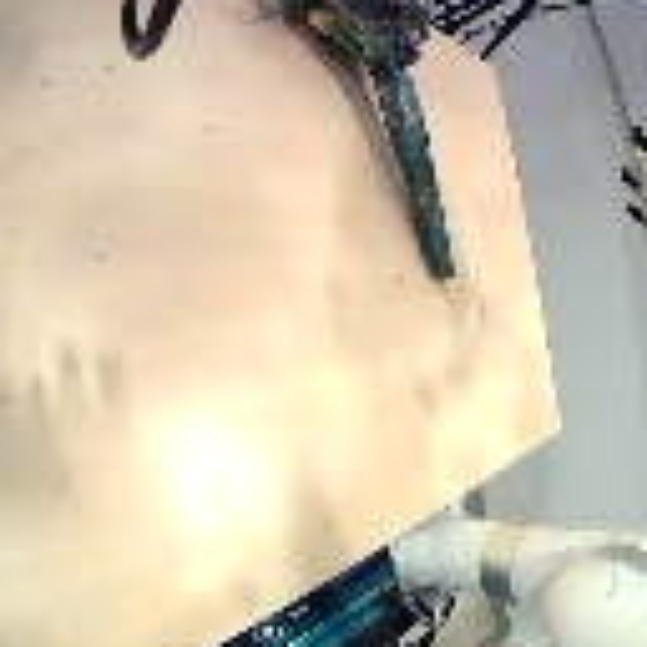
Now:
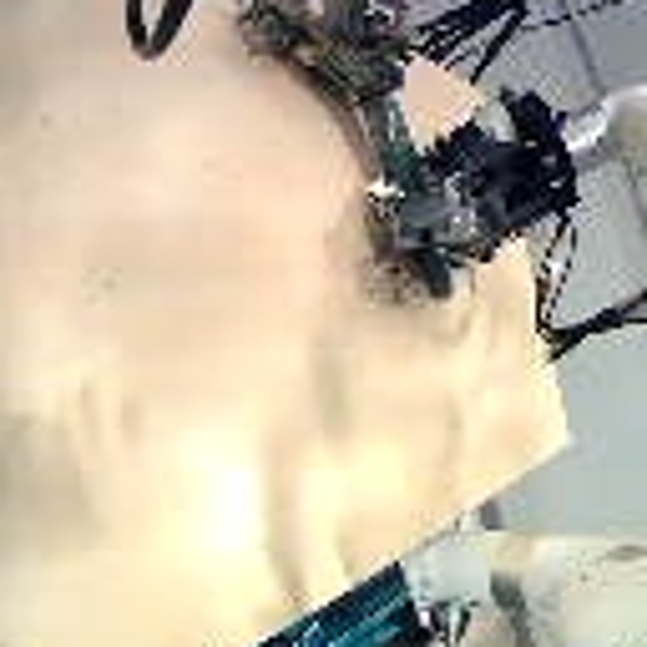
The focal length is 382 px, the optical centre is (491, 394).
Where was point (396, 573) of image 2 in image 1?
[384, 558]
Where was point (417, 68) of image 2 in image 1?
[432, 41]
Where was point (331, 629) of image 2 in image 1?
[317, 613]
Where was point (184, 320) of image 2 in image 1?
[176, 292]
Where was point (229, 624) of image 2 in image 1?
[216, 610]
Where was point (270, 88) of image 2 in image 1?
[279, 54]
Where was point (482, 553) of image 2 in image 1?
[473, 540]
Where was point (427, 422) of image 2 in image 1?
[421, 405]
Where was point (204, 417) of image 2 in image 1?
[194, 394]
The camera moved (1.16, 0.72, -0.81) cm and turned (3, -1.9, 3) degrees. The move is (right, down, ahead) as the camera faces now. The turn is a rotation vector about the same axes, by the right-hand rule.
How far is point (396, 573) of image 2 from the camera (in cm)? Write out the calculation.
In image 1: (384, 558)
Lens distortion: too large to triangulate
Depth ~ 44.7 cm
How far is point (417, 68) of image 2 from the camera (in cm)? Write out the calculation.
In image 1: (432, 41)
Lens distortion: too large to triangulate
Depth ~ 53.3 cm
